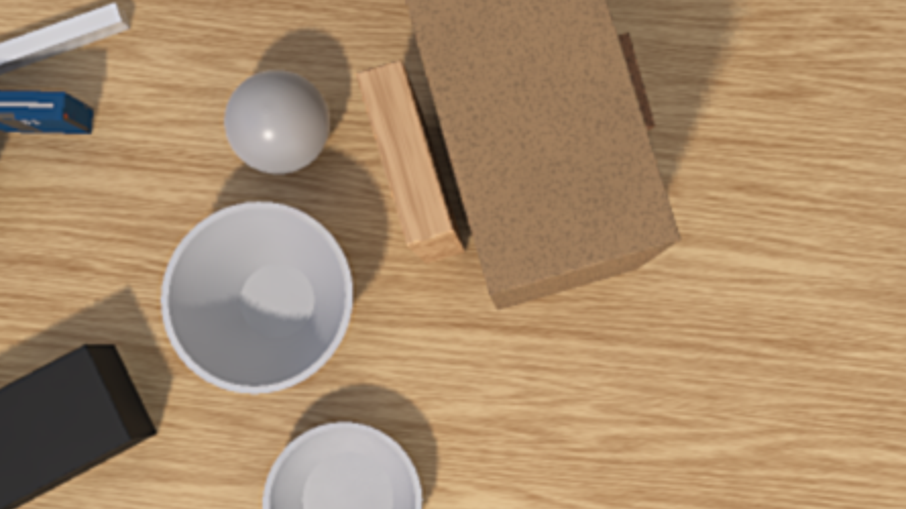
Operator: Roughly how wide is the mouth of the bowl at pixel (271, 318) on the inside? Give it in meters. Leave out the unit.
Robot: 0.09
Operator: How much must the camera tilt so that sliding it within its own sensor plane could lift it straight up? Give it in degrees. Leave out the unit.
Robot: 84
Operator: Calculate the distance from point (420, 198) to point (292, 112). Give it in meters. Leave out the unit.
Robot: 0.11
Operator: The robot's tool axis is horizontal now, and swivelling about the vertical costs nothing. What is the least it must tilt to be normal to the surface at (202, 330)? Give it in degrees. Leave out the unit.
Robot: 27
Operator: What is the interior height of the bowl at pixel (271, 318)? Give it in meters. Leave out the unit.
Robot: 0.05
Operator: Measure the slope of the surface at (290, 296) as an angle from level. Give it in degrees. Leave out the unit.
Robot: 0
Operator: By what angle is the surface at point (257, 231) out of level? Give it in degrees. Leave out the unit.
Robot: 63
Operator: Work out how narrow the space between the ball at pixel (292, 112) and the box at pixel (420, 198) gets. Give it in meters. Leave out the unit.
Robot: 0.03
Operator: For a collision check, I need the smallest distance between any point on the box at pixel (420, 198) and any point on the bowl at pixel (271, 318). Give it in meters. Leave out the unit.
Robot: 0.04
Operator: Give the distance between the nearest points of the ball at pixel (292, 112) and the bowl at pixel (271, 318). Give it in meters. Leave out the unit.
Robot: 0.02
